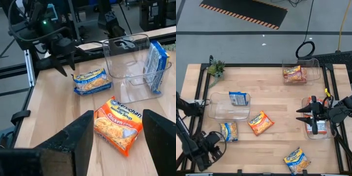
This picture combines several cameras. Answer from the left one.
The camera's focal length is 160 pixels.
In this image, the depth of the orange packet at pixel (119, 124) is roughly 14.9 inches.
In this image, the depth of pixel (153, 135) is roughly 3.3 inches.
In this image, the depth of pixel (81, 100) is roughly 20.6 inches.
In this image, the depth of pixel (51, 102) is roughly 21.5 inches.
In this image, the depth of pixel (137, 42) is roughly 24.7 inches.
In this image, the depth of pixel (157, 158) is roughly 3.2 inches.
